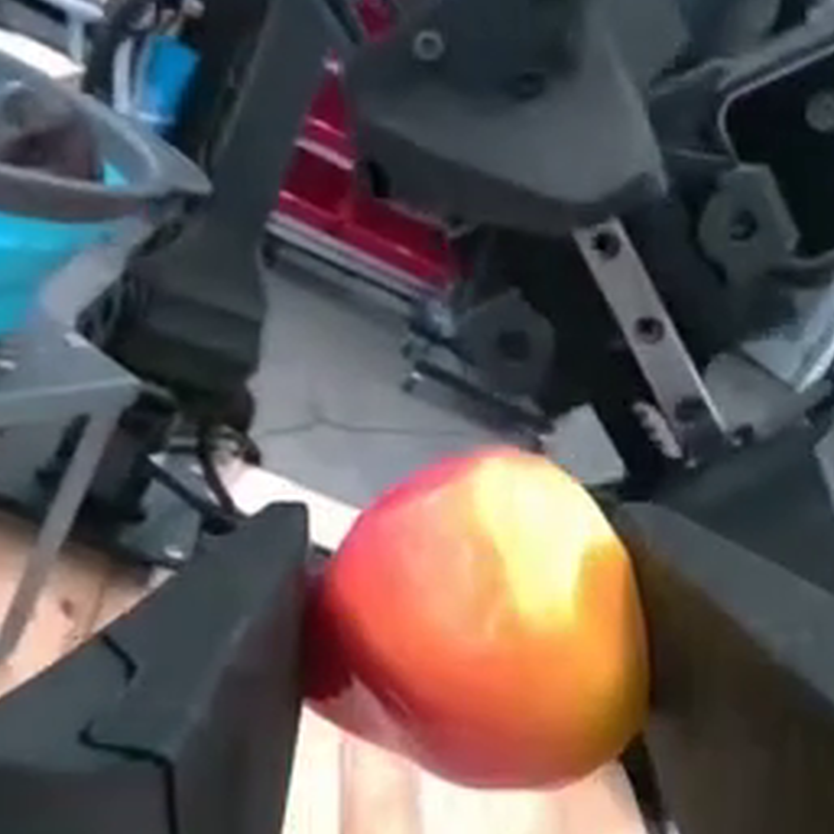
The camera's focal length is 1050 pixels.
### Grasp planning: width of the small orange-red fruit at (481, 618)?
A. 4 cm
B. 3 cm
B.

